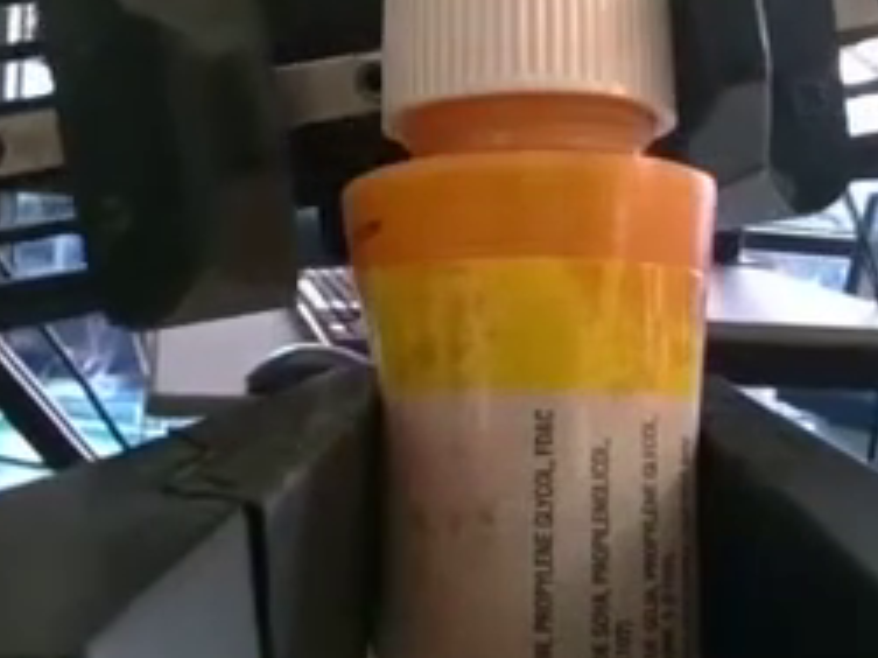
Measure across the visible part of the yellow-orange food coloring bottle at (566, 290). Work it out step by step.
True size ~ 2.9 cm
Opposite edges: (362, 290), (704, 290)
Size in pixels = 704 - 362 = 342 px
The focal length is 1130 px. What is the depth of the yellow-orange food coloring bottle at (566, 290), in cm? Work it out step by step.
Distance = focal length * true size / size in pixels = 1130 * 2.9 / 342 = 9.6 cm
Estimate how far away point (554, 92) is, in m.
0.09
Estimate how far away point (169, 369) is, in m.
1.02
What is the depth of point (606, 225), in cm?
9.1
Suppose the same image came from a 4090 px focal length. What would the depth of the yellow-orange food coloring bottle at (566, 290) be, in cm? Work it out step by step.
Distance = focal length * true size / size in pixels = 4090 * 2.9 / 342 = 34.7 cm
